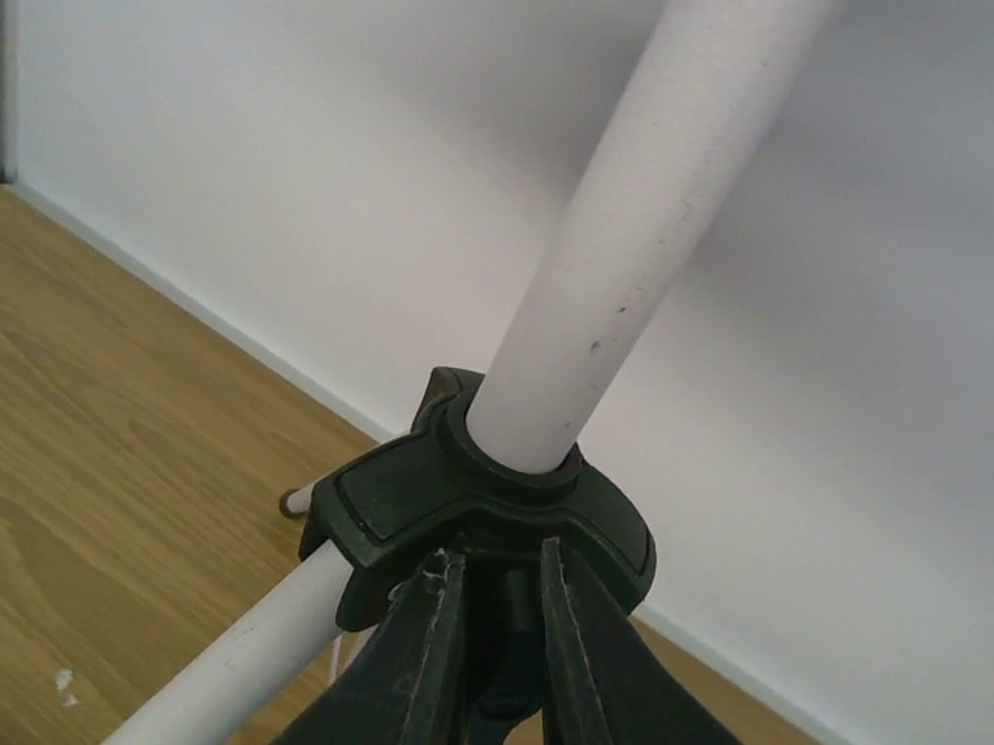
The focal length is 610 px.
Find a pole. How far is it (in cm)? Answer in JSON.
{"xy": [719, 65], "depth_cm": 7.4}
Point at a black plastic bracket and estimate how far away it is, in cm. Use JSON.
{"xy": [426, 492], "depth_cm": 9.4}
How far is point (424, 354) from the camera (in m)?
0.494
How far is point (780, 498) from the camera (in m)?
0.414
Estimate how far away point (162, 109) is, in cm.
51.7
